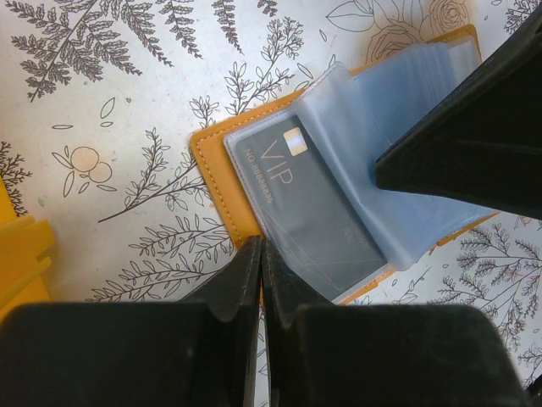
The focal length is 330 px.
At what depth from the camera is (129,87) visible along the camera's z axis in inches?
5.17

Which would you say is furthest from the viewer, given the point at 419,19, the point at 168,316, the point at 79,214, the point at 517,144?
the point at 419,19

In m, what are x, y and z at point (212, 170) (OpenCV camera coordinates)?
(-0.022, -0.016, 0.143)

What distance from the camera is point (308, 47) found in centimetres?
15.2

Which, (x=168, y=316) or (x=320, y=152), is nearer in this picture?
(x=168, y=316)

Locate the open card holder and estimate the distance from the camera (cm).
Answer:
(217, 178), 14.4 cm

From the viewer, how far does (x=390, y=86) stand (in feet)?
0.502

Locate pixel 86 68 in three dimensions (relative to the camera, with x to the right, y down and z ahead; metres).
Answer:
(-0.068, -0.053, 0.126)

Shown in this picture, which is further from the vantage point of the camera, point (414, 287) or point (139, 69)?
point (414, 287)

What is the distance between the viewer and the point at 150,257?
141 mm

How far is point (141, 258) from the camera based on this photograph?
0.458ft

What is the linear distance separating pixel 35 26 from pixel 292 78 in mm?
102

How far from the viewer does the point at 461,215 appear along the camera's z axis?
17.5 centimetres

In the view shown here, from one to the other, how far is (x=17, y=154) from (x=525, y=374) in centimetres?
31.9

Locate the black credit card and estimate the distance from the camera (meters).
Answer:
[310,212], 0.153 meters

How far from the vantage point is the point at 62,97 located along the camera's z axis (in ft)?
0.408

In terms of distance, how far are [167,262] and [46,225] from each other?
48mm

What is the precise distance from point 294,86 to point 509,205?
0.323 feet

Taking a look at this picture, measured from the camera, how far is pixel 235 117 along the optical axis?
145 mm
